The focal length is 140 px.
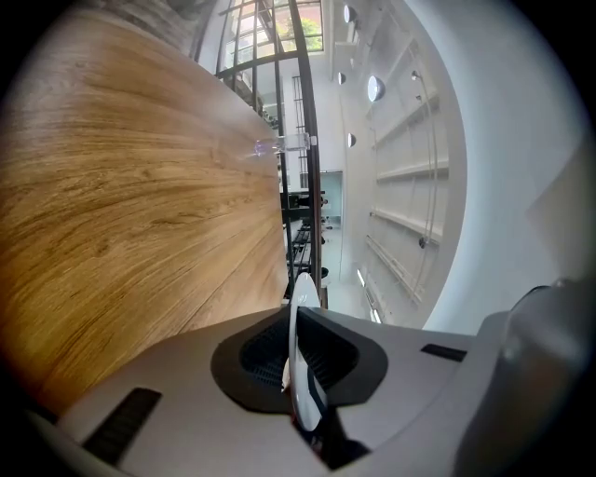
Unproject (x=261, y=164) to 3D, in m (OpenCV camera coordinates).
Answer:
(-0.134, -0.281, 0.494)

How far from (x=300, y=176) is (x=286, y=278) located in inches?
170.89

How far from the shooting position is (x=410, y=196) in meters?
2.73

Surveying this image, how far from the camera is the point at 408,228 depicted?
2799 mm

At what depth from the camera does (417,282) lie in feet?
7.66

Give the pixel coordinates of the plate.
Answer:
(292, 340)

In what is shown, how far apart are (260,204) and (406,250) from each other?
3.66 m

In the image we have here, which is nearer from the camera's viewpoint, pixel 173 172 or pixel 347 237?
pixel 173 172

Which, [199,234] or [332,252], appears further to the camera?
[332,252]

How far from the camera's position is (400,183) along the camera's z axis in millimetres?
3037

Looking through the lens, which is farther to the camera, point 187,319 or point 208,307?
point 208,307

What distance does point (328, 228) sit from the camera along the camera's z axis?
203.88 inches

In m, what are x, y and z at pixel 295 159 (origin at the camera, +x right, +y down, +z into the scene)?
(-0.021, -2.629, 4.371)

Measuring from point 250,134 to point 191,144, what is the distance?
275mm

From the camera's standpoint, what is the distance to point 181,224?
0.19m

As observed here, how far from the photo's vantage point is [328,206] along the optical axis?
5271 millimetres

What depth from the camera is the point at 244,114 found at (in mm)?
339

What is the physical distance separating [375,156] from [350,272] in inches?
165.21
